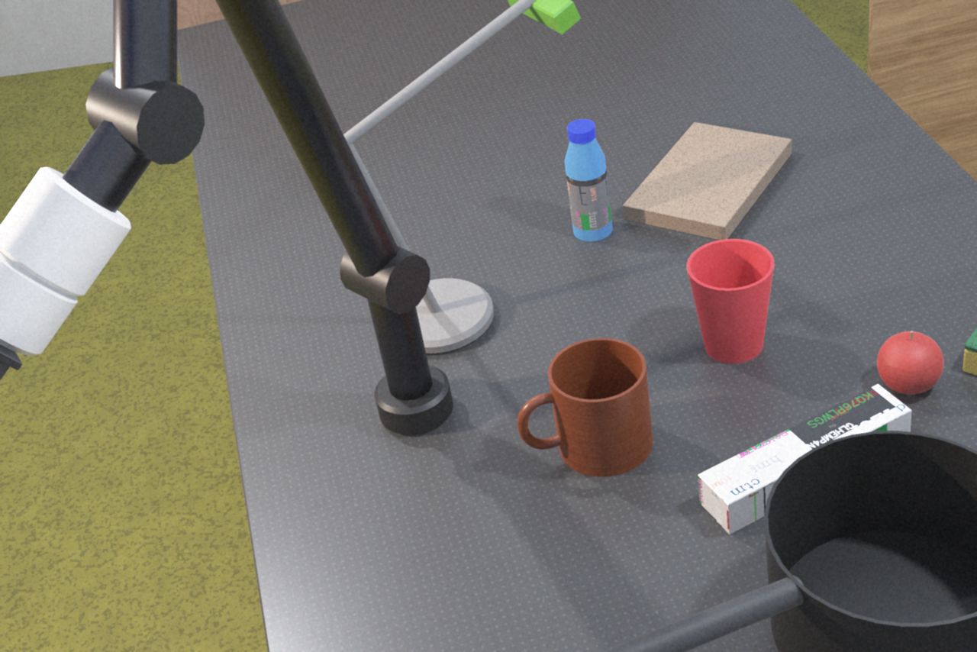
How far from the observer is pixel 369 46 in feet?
6.770

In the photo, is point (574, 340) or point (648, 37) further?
point (648, 37)

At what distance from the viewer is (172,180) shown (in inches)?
130.45

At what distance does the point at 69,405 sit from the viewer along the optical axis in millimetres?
2699

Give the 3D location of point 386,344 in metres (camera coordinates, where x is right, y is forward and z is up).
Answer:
(-0.096, 1.334, -0.018)

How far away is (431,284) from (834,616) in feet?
2.202

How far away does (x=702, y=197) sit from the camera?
1.602 meters

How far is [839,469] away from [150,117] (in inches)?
24.05

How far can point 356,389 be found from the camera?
145.3 cm

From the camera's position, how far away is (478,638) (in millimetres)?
1177

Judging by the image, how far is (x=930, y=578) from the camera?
1.154 metres

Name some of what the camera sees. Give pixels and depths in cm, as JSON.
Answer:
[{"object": "mug", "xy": [596, 424], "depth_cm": 126.4}, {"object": "bottle", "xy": [587, 183], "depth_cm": 155.2}]

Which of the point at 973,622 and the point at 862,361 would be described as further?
the point at 862,361

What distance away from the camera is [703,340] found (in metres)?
1.418

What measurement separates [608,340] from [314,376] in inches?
13.46

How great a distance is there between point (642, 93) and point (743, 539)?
2.603ft

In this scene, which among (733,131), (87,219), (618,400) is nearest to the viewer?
(87,219)

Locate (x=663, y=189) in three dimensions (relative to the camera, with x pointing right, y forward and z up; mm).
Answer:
(202, 1625, 157)
